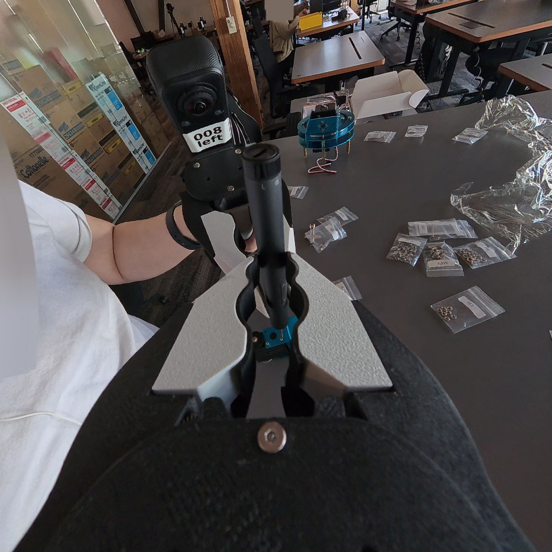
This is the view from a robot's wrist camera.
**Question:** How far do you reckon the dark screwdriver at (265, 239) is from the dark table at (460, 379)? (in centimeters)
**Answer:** Somewhere around 26.0 cm.

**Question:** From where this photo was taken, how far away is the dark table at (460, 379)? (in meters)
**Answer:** Close to 0.238 m.

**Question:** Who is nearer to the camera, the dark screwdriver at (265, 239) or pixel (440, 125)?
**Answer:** The dark screwdriver at (265, 239), it seems.

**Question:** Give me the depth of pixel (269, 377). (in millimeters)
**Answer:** It's about 276 mm away.

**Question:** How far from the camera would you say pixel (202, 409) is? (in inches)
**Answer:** I'd estimate 2.3 in.

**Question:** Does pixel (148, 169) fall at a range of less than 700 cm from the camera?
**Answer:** yep

